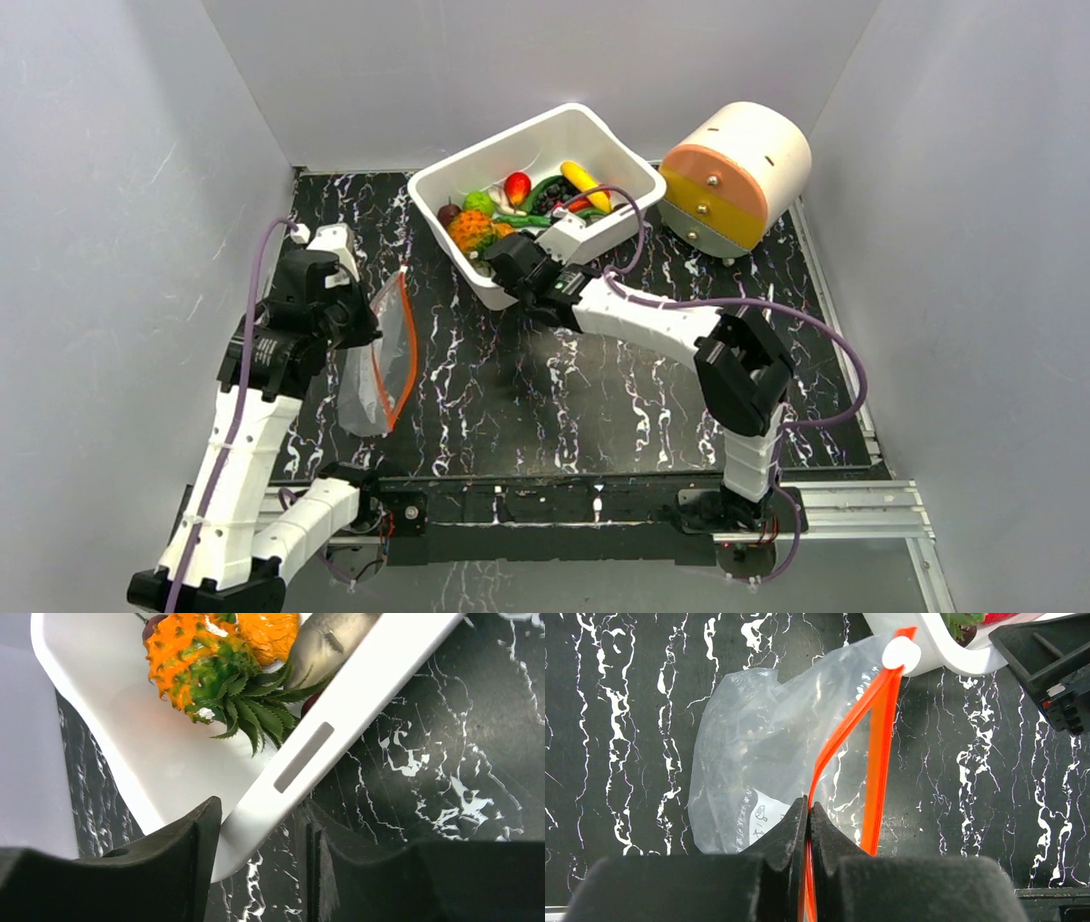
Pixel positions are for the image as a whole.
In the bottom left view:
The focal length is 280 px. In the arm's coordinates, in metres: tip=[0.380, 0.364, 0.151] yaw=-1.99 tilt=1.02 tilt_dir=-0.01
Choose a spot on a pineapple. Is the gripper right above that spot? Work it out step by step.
Pineapple: at (192, 664)
Where the gripper would land: (257, 802)
Offset right in the picture ≈ -0.088 m
Offset up in the picture ≈ 0.105 m
Picture right, in the arm's axes = (cos(yaw), sin(yaw)) = (cos(-1.99), sin(-1.99)) = (-0.407, -0.913)
Picture up, in the arm's axes = (-sin(yaw), cos(yaw)) = (0.913, -0.407)
Move = offset right · picture right + offset up · picture up = -0.088 · (-0.407, -0.913) + 0.105 · (0.913, -0.407) = (0.132, 0.038) m
Goal = tip + move = (0.380, 0.364) + (0.132, 0.038) = (0.512, 0.402) m
Length of the move = √(0.132² + 0.038²) = 0.137 m
Lined up (within 0.02 m)? 0.137 ≥ 0.02, so no
